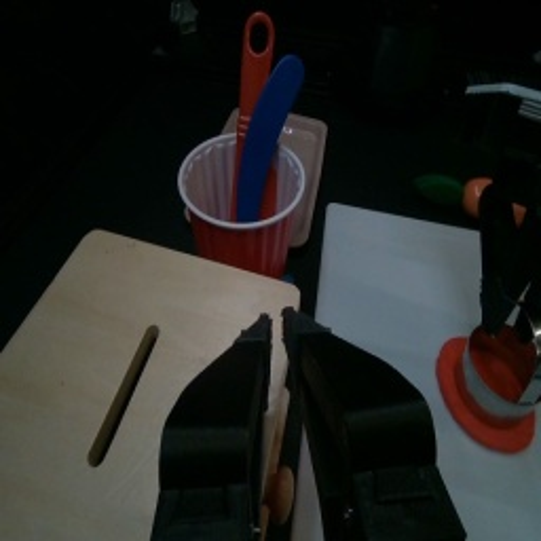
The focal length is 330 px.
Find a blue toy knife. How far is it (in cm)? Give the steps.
Location: (275, 127)
Endpoints: (249, 131), (277, 141)
Apparent span = √((277 − 249)² + (141 − 131)²) = 30 px
Actual span ≈ 2.4 cm
Distance = focal length × actual span / apparent span = 330 × 2.4 / 30 = 26.4 cm
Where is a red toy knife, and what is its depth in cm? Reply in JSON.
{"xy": [254, 64], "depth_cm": 25.9}
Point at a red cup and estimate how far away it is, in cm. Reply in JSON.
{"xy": [246, 248], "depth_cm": 23.3}
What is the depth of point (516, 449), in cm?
24.3
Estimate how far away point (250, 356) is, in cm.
10.4
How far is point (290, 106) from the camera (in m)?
0.26
